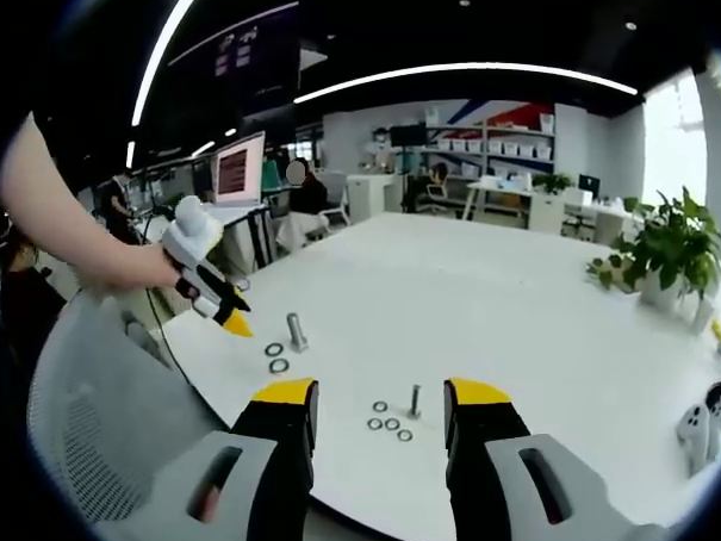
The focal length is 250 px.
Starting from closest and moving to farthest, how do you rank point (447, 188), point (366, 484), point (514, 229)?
1. point (366, 484)
2. point (514, 229)
3. point (447, 188)

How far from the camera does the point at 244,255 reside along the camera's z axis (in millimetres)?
2128

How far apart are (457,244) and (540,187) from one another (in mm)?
2812

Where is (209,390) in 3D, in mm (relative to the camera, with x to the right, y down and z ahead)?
(-244, 190, 317)

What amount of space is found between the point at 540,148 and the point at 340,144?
4862 mm

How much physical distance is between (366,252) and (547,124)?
521.3 cm

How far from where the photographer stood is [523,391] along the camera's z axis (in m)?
0.274

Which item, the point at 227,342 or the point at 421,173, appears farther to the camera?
the point at 421,173

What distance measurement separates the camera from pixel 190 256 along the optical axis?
25.9 cm

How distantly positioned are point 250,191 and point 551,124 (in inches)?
214.16

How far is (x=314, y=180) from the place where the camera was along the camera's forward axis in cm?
236.2

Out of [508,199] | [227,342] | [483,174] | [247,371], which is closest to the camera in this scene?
[247,371]

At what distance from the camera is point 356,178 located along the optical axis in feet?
12.222

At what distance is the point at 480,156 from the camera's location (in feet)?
14.598

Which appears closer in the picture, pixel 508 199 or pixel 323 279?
pixel 323 279

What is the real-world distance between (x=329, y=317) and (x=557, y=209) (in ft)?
9.447

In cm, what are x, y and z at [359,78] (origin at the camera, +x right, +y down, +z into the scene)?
(-6.2, -351.0, 362.3)

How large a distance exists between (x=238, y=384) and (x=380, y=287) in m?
0.378

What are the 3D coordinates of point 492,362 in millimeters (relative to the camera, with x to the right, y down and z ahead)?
(207, 146, 340)

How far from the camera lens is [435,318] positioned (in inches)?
18.29

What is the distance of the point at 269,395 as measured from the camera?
87 millimetres

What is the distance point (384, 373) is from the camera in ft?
1.151

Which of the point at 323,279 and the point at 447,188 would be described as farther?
the point at 447,188
